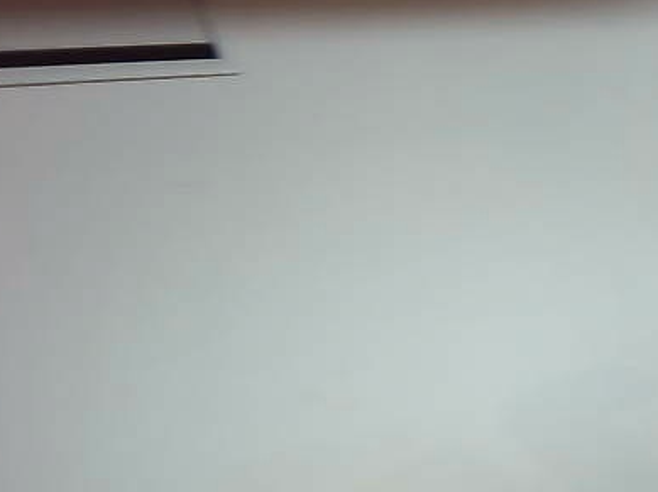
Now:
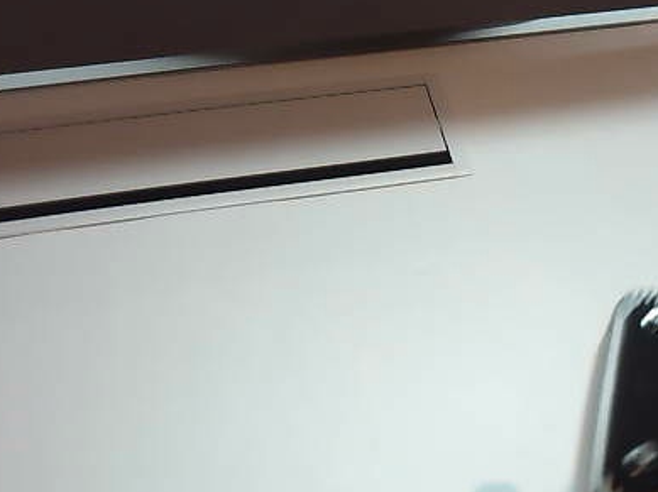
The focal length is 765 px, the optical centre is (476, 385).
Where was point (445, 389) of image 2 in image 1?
[217, 326]
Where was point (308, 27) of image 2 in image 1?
out of view
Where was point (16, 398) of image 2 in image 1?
out of view
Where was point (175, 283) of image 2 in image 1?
out of view
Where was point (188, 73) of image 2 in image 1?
out of view
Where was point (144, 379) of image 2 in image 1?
out of view
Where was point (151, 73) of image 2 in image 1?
out of view
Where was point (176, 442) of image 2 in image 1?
out of view
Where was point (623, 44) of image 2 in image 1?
out of view
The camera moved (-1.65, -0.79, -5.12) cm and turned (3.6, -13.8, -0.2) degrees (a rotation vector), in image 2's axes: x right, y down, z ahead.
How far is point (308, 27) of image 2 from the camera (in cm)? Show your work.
In image 1: out of view, so can't triangulate
Depth by eye ≈ 62.1 cm
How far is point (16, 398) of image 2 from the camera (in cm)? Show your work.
In image 1: out of view, so can't triangulate
Depth by eye ≈ 46.4 cm
